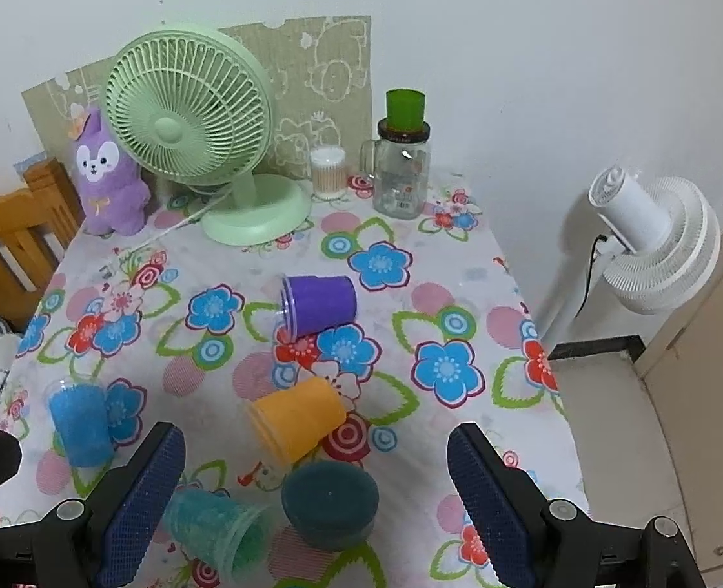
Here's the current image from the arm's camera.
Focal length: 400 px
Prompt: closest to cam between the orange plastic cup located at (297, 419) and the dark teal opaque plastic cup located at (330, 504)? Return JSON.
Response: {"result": "dark teal opaque plastic cup"}

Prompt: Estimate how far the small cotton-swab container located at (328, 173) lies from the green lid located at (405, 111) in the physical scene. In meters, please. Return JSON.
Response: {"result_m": 0.17}

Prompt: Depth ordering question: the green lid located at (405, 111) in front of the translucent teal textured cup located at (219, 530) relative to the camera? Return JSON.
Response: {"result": false}

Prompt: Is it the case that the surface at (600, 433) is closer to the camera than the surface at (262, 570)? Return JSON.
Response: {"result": false}

